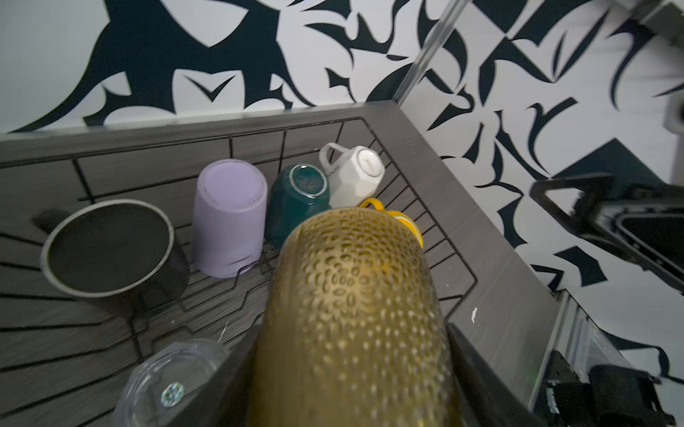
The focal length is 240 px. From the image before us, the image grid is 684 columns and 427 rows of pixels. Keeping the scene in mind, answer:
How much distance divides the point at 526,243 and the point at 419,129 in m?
0.467

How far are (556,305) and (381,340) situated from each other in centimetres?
77.5

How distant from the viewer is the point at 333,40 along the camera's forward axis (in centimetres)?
52.6

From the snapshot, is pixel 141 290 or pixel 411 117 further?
pixel 411 117

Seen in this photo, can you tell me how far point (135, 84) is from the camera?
37.2 cm

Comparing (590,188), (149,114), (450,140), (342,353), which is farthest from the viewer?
(450,140)

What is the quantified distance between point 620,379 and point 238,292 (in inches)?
22.72

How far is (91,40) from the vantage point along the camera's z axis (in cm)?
30.8

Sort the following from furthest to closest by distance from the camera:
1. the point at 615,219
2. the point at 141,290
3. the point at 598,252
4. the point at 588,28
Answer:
the point at 598,252, the point at 588,28, the point at 141,290, the point at 615,219

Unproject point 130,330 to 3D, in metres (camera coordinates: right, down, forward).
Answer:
(-0.237, 0.127, 0.256)

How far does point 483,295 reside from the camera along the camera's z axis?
51.8 centimetres

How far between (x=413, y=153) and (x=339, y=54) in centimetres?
31.0

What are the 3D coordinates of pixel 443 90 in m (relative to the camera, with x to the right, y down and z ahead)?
(0.288, -0.330, 0.743)

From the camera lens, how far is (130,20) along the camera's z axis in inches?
12.42

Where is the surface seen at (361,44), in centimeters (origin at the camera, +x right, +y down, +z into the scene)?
(2.6, -36.2, 57.8)

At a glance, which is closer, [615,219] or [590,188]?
[615,219]

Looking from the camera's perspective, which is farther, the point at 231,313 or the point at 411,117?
the point at 411,117

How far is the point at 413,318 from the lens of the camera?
0.069m

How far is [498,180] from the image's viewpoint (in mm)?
700

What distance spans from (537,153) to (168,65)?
31.95 inches

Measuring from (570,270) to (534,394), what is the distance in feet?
1.150

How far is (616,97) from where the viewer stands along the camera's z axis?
1.618 ft

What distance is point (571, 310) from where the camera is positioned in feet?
2.013
